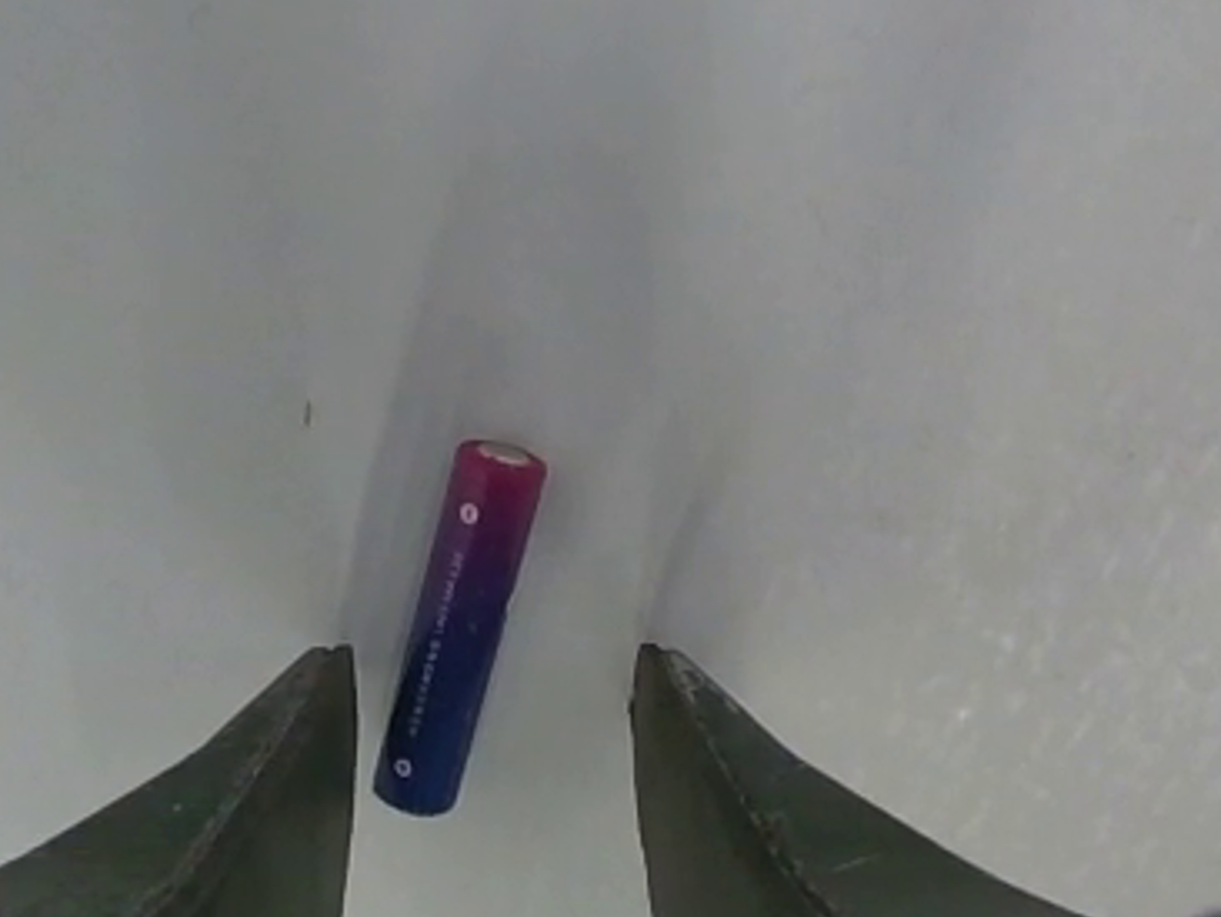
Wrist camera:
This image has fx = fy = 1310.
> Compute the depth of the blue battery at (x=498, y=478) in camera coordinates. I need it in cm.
14.2
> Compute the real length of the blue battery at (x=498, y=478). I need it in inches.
1.8
